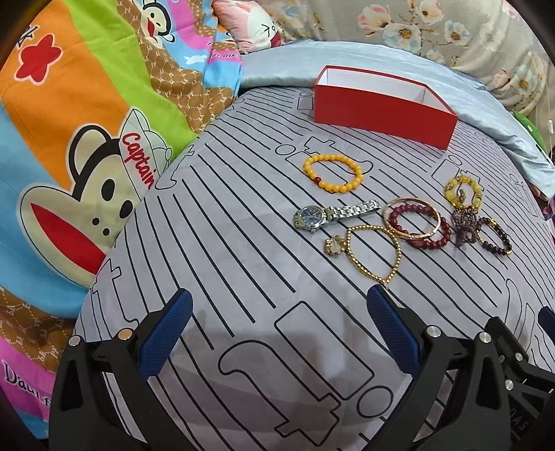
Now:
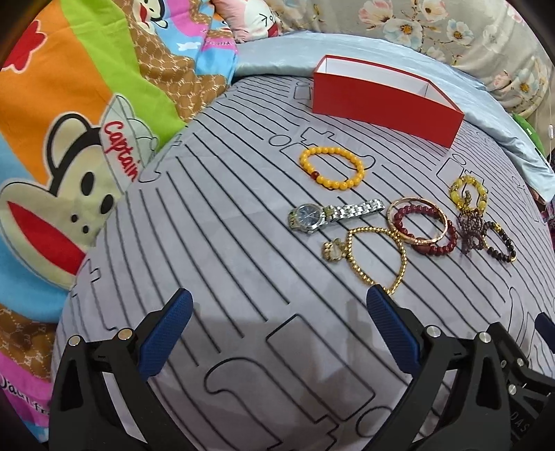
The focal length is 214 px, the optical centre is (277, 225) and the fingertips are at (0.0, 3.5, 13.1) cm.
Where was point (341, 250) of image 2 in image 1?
[340, 245]
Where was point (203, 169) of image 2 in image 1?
[216, 177]
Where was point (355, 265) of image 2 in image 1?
[353, 258]
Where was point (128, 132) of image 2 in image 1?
[145, 143]
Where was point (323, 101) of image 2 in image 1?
[324, 112]
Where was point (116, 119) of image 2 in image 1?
[133, 131]
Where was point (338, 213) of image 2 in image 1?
[338, 213]
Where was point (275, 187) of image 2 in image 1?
[282, 192]
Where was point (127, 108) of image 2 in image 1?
[143, 120]
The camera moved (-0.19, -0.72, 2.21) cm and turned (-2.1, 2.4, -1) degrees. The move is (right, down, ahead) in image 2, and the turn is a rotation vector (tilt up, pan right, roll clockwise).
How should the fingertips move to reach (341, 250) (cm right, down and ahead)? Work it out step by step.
Match in image 1: (340, 245)
Lens distortion: small
Corrected for the turn = (340, 245) rotated by (2.1, -2.4, 1) degrees = (330, 238)
Shift in y = 238 − 250 = -12 px
Pixels from centre = 238 − 225 = 13 px
Depth = (focal length × move down − pixels from centre × move ahead) / shift = (214 × (-0.72) − 13 × 2.21) / (-12) = (-154.08 − 28.73) / (-12) = -182.81 / (-12) = 15.2 cm
Right of the camera ≈ 4.7 cm
Down from the camera ≈ 1.8 cm
From the fingertips = (right, down, depth) − fingertips = (4.7, 1.8, 15.2) − (0.0, 3.5, 13.1) = (4.7, -1.7, 2.1) cm
If I closed now, would that point be between the fingertips? no
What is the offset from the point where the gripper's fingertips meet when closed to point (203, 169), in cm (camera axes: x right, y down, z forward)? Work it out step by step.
Match in image 1: (216, 177)
Lens distortion: small
Corrected for the turn = (216, 177) rotated by (2.1, -2.4, 1) degrees = (207, 167)
Shift in x = 207 − 203 = 4 px, too small to triangulate
Depth by eye ≈ 21.2 cm
Right of the camera ≈ -7.8 cm
Down from the camera ≈ -5.9 cm
From the fingertips = (right, down, depth) − fingertips = (-7.8, -5.9, 21.2) − (0.0, 3.5, 13.1) = (-7.8, -9.4, 8.1) cm
If I closed now, would that point be between the fingertips? no
